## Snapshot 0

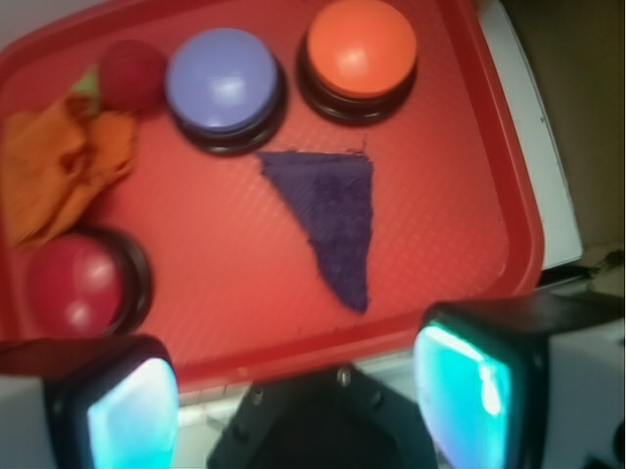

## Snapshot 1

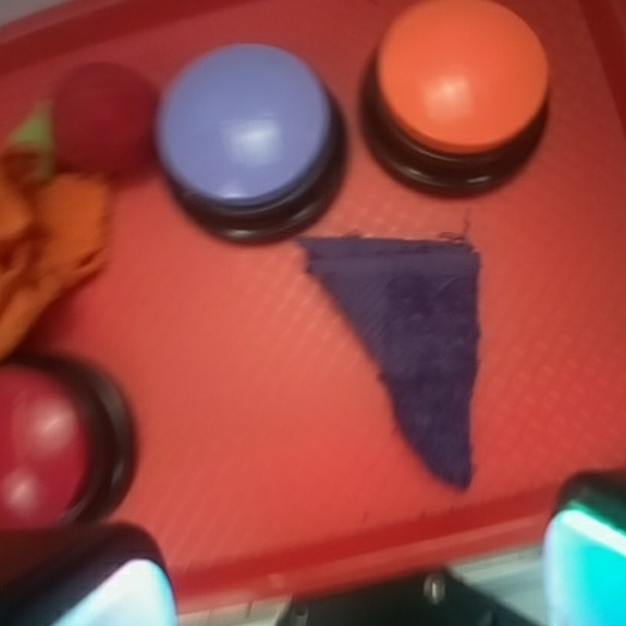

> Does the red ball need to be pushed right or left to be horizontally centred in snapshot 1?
right
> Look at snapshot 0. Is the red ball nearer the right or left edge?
left
